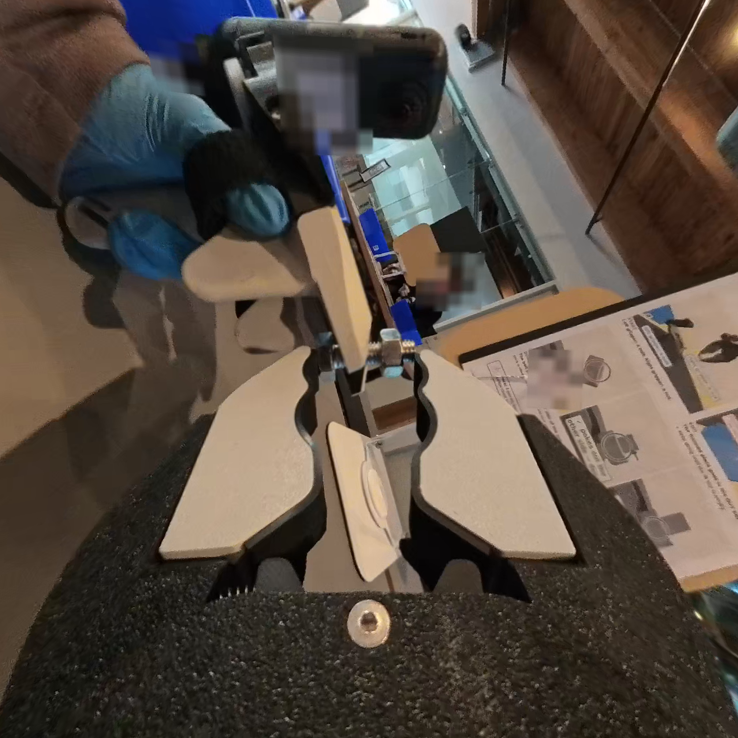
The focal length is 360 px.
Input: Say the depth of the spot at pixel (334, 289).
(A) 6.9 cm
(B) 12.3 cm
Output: (B)
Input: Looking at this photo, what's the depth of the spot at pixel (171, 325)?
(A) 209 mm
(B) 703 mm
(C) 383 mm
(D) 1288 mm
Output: (A)
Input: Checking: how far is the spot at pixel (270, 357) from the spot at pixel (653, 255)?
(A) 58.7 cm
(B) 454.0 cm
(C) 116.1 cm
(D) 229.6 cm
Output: (B)
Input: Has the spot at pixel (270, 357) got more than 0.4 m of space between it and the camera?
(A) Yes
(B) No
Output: (B)
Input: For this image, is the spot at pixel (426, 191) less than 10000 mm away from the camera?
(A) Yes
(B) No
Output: (A)
